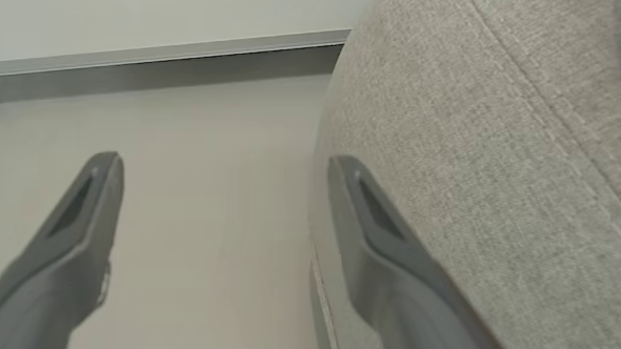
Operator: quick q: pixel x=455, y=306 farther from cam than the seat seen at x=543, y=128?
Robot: No
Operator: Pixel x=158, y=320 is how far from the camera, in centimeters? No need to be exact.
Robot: 44 centimeters
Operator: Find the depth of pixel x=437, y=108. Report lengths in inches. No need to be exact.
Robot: 8 inches
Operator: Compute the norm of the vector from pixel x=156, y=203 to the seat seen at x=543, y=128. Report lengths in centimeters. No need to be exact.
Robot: 42 centimeters
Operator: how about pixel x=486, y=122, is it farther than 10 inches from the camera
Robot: No
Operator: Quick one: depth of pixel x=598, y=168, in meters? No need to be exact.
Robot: 0.15 meters
